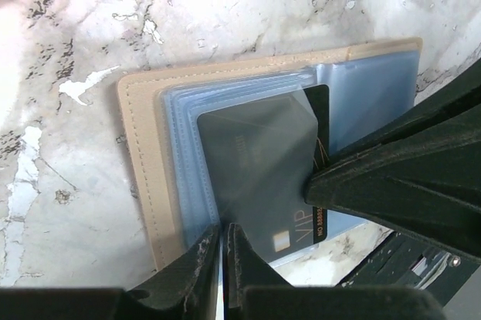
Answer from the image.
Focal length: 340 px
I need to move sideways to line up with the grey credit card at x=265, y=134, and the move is 1.8cm right.
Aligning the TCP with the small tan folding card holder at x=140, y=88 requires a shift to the left.
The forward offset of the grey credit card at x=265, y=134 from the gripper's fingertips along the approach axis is 2.7cm.
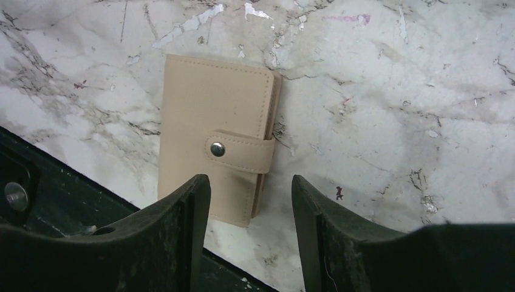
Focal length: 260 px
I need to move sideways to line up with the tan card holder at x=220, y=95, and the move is 1.9cm left.
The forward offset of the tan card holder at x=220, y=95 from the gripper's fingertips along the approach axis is 4.8cm.
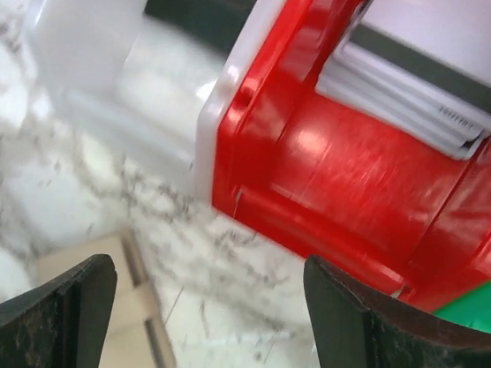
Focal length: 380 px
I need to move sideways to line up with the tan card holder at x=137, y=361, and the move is 4.9cm left.
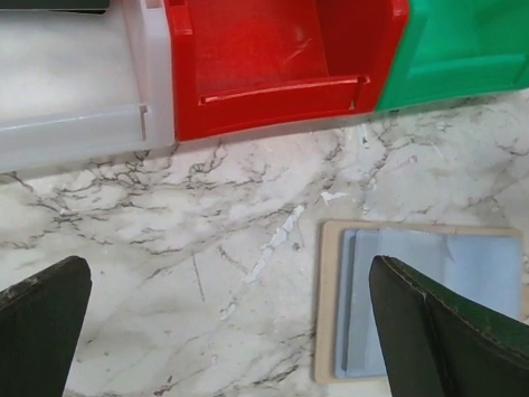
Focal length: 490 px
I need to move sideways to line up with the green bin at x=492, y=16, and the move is 17.0cm right.
